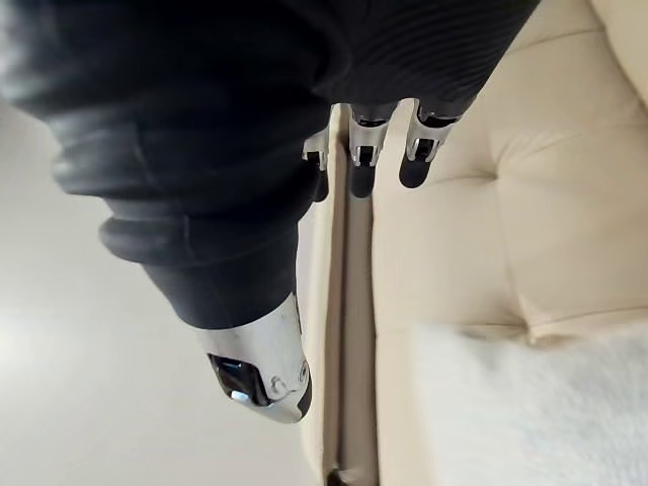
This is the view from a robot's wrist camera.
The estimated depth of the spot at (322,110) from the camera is 6 centimeters.
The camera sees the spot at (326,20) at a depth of 5 centimeters.
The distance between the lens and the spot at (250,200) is 6 centimeters.
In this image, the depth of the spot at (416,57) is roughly 6 centimeters.
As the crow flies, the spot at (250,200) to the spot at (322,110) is 2 centimeters.
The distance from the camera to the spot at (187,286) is 6 centimeters.
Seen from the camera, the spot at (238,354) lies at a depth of 7 centimeters.
